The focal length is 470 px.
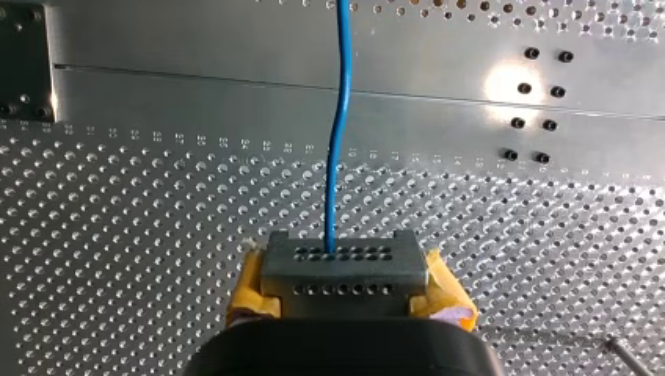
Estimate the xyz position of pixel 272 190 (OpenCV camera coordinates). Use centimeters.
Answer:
(-6.0, -1.1, 45.1)

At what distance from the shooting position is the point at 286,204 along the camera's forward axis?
45.5 centimetres

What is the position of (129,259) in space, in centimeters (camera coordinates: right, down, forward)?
(-20.4, 5.8, 47.2)

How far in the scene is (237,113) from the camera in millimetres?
429

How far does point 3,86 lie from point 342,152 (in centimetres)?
30.6

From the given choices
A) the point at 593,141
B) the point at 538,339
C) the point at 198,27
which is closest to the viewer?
the point at 198,27

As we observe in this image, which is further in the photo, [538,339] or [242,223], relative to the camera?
[538,339]

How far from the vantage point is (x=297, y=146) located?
43.8 cm

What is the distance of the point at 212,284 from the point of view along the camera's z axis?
48.1cm

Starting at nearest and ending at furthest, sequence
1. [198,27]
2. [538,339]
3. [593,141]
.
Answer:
1. [198,27]
2. [593,141]
3. [538,339]

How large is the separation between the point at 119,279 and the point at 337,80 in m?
0.29

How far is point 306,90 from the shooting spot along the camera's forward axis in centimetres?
42.2

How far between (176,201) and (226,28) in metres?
0.17

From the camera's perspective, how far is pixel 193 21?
1.328 feet

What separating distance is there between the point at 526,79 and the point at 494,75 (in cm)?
2.8

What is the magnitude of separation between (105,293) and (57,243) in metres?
0.07

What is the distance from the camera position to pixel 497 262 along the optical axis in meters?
0.47

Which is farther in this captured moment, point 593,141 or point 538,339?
point 538,339

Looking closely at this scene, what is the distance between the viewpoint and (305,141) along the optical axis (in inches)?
17.19

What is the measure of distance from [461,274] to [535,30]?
0.24 m

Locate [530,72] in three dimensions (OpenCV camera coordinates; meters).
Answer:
(0.173, -0.113, 0.418)

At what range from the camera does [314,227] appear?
1.524ft

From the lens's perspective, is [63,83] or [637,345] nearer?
[63,83]
